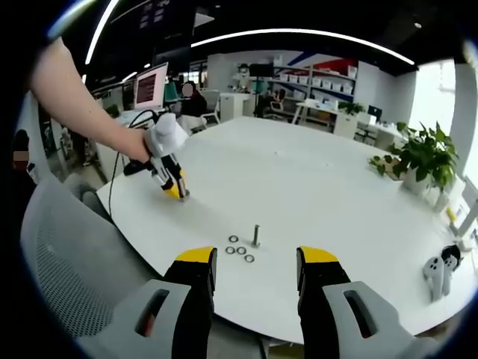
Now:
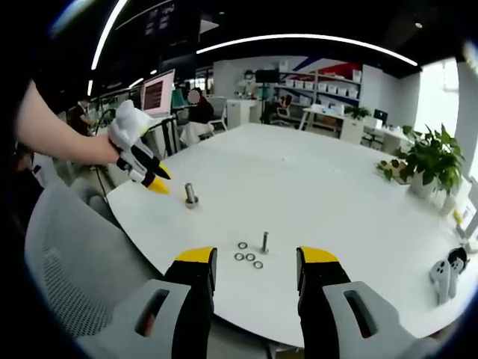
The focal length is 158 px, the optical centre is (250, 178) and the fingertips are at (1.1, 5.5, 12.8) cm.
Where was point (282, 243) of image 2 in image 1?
[274, 237]
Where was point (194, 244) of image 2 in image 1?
[188, 240]
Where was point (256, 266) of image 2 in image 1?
[247, 260]
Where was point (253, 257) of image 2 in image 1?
[244, 251]
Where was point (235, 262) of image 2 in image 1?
[226, 256]
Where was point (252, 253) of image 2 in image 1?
[242, 246]
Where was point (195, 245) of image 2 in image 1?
[191, 243]
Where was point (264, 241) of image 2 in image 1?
[255, 235]
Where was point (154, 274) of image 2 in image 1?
[148, 271]
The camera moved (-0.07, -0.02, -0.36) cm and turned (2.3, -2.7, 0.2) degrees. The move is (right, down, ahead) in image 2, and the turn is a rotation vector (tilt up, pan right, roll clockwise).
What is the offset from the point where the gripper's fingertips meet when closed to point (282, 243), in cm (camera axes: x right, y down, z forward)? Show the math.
Match in image 1: (274, 237)
Lens distortion: small
Without the rotation = (274, 237) rotated by (-2.3, 2.7, -0.2) degrees = (282, 245)
Parallax in y = 245 − 243 = 2 px, too small to triangulate
Depth ≈ 30.8 cm
Right of the camera ≈ 6.8 cm
Down from the camera ≈ 13.6 cm
Offset = (right, down, depth) − fingertips = (6.8, 13.6, 30.8) − (1.1, 5.5, 12.8) = (5.7, 8.1, 18.0) cm
Would closing now pinch that exact spot? no
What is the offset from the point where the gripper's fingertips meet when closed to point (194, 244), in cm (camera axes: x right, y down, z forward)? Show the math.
Match in image 1: (188, 240)
Lens distortion: too large to triangulate
Depth ≈ 29.9 cm
Right of the camera ≈ -11.8 cm
Down from the camera ≈ 13.8 cm
Offset = (right, down, depth) − fingertips = (-11.8, 13.8, 29.9) − (1.1, 5.5, 12.8) = (-12.9, 8.3, 17.1) cm
Would closing now pinch that exact spot? no
